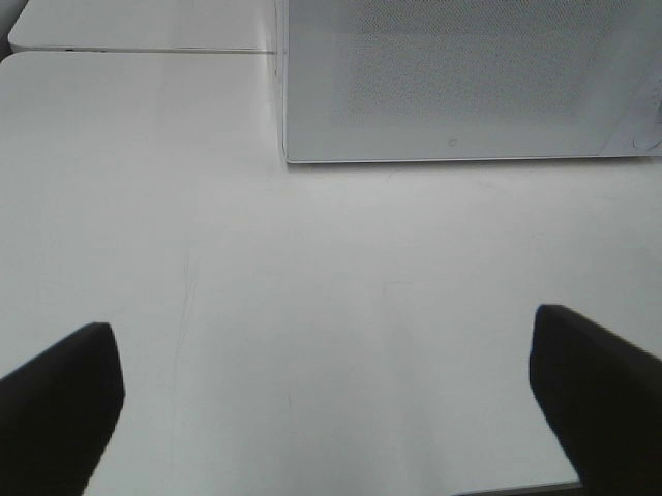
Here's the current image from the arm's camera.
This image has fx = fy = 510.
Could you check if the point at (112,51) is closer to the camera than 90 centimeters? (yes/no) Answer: yes
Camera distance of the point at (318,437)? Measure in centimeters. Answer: 36.5 centimeters
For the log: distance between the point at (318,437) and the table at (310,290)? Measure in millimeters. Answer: 125 millimeters
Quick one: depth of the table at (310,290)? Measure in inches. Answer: 17.6 inches
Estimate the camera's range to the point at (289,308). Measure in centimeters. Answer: 43.4 centimeters
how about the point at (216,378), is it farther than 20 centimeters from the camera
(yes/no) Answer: yes
